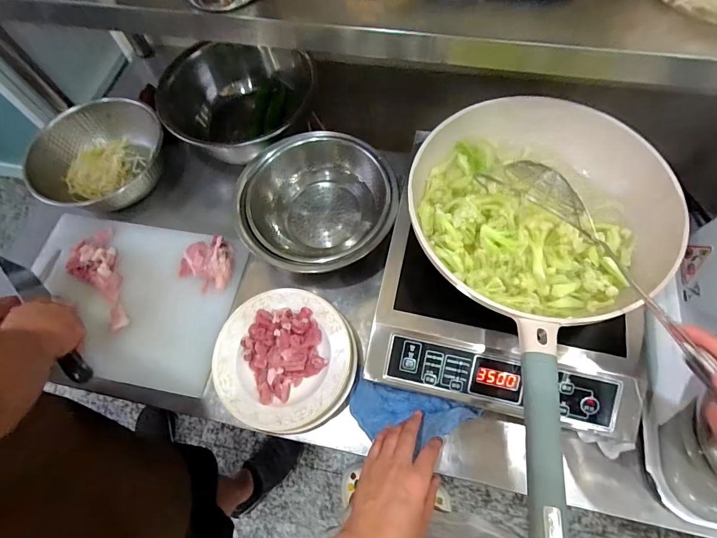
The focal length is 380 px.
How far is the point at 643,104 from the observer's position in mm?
677

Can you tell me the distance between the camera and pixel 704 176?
0.645 m

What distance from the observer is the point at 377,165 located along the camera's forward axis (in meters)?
0.631

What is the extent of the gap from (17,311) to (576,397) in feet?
2.500

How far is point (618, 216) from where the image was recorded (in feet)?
1.712

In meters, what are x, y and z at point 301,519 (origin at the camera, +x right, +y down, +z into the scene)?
(-0.184, 0.809, 1.212)

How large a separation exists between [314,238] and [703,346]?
0.535 m

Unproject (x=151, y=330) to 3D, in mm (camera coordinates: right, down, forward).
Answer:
(-352, 104, 638)

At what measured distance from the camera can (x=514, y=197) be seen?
49.6 cm

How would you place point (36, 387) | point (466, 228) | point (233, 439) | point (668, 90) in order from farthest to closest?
1. point (233, 439)
2. point (668, 90)
3. point (466, 228)
4. point (36, 387)

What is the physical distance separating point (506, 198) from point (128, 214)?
69.3 centimetres

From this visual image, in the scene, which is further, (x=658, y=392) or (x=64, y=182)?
(x=64, y=182)

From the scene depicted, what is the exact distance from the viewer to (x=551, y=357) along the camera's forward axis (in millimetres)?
390

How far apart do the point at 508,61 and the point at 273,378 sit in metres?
0.676

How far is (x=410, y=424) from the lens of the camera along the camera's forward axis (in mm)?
468

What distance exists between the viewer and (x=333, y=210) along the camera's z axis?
0.680 meters

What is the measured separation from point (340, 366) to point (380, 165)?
33.4cm

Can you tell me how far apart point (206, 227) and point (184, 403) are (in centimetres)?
39.1

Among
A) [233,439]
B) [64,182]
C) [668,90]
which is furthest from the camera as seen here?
[233,439]

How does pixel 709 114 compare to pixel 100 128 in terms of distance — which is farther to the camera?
pixel 100 128

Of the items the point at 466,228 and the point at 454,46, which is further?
the point at 454,46

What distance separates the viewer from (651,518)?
50.0 centimetres

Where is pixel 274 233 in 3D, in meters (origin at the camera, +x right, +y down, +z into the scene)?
(-0.148, -0.063, 0.660)
